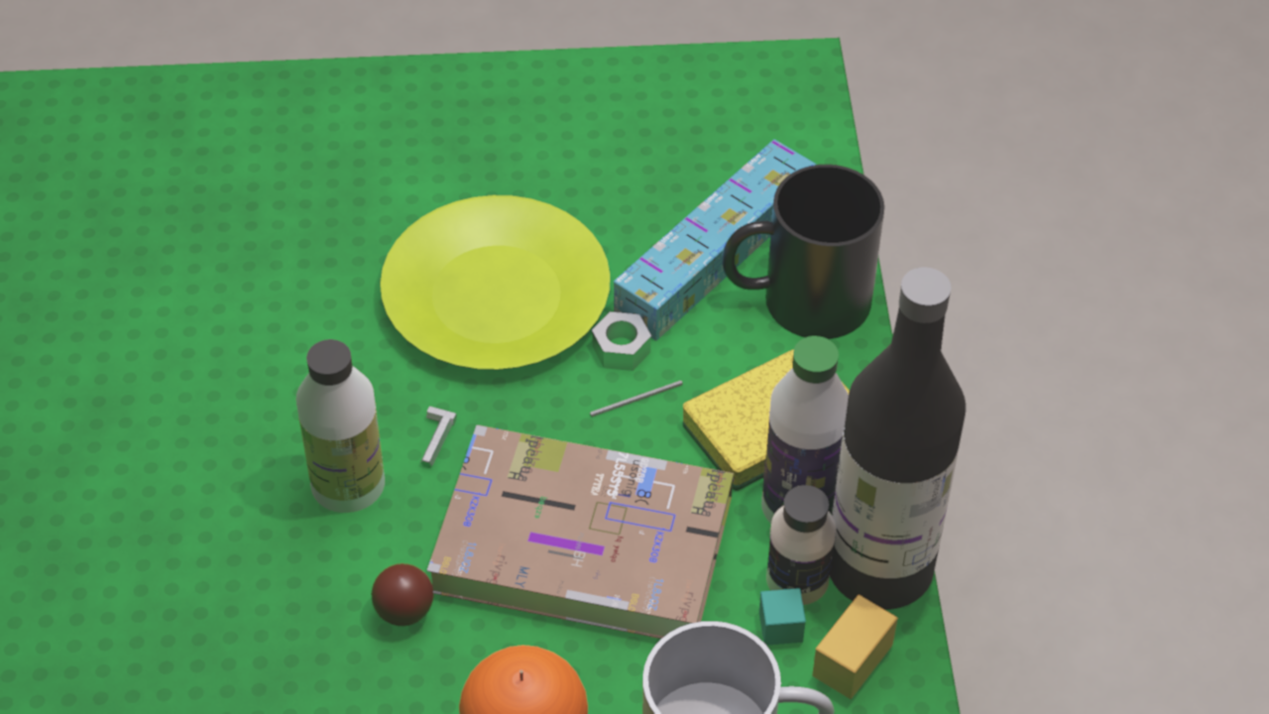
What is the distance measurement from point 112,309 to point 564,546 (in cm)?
42.5

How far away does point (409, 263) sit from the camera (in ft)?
5.826

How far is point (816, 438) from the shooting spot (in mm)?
1546

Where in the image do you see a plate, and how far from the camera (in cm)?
(495, 282), 177.7 cm

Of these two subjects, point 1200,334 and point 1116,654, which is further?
point 1200,334

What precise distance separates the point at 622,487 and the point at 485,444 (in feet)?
0.345

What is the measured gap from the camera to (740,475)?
1.644m

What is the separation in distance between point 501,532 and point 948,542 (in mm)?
1042

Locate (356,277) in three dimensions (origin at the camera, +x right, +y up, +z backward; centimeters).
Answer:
(-21.6, 6.2, -178.5)

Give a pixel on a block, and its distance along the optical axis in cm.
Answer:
(854,647), 153.5 cm

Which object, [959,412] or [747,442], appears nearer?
[959,412]

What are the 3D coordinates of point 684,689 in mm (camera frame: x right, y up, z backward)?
(34, -225, -1550)

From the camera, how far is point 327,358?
5.076 ft

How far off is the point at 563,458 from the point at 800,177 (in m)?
0.281

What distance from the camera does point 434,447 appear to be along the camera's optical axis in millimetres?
1671

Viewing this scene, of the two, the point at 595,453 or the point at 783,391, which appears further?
the point at 595,453

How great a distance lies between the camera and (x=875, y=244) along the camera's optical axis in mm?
1693

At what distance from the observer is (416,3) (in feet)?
10.122

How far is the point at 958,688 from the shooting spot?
2425mm
